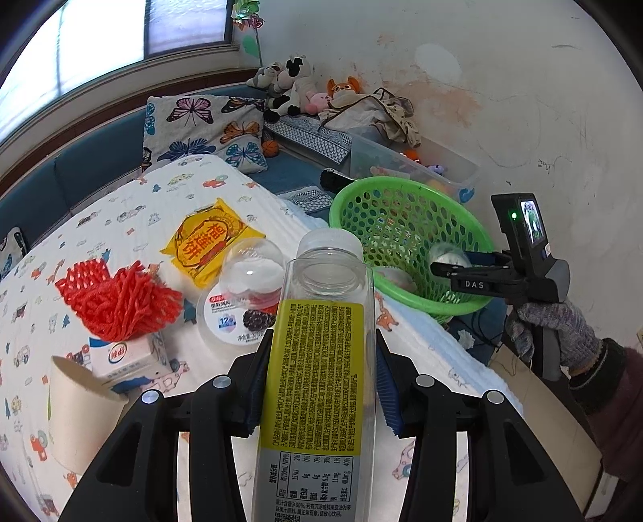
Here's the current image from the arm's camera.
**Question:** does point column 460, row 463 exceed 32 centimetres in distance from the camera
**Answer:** no

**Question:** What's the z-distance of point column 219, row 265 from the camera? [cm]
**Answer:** about 23.0 centimetres

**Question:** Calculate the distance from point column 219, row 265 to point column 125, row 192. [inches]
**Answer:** about 12.6 inches

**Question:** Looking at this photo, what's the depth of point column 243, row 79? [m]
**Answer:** about 1.145 metres

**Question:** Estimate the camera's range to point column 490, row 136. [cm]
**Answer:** about 61.9 centimetres

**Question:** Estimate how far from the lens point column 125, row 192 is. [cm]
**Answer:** about 33.7 centimetres

